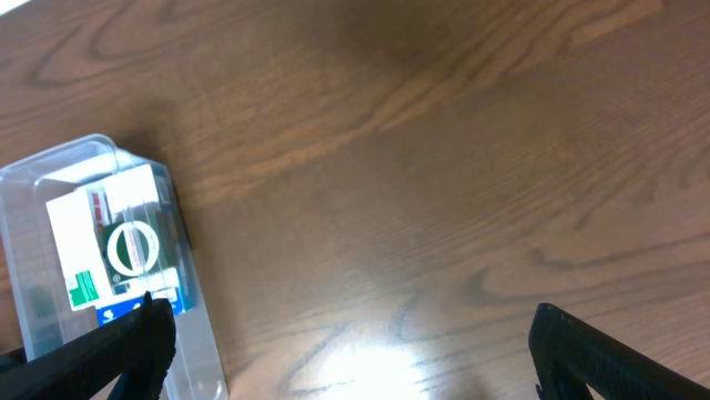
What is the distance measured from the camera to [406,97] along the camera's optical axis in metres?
0.403

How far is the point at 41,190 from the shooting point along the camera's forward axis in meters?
0.383

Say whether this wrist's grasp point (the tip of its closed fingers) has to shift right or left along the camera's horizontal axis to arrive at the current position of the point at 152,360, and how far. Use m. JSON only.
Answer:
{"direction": "left", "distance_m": 0.047}

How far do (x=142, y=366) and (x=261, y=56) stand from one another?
41.0 cm

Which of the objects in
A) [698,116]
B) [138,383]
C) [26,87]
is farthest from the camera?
[26,87]

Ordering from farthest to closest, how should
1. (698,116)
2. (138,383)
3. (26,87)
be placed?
(26,87)
(698,116)
(138,383)

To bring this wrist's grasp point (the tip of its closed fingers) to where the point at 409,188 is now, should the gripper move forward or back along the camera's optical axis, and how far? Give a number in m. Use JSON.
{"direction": "forward", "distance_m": 0.301}

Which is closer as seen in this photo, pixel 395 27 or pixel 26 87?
pixel 395 27

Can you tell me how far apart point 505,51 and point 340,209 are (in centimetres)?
25.1

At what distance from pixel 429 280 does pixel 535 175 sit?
158 mm

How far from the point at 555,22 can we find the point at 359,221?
0.992 feet

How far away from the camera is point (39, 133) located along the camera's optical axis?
46.2 centimetres

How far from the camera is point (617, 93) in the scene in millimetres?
373

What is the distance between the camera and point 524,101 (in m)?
0.386

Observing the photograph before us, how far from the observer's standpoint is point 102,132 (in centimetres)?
45.0

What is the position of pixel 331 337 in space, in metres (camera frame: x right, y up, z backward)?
(-0.023, -0.153, -0.397)

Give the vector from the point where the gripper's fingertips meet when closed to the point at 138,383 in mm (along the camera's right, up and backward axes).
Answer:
(-49, -8, 13)

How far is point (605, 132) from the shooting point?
0.373 metres

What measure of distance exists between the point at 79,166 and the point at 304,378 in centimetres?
33.3

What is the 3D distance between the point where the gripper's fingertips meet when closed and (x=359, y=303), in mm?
311

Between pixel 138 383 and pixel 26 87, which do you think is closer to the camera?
pixel 138 383

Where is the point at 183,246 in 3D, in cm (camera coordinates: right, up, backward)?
(-19.2, -5.5, -41.0)

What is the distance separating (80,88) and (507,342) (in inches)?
23.44

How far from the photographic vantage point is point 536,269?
1.224ft

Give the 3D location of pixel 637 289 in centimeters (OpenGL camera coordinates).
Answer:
(28.8, -9.2, -35.9)

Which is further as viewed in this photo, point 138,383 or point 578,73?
point 578,73

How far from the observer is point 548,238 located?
373 millimetres
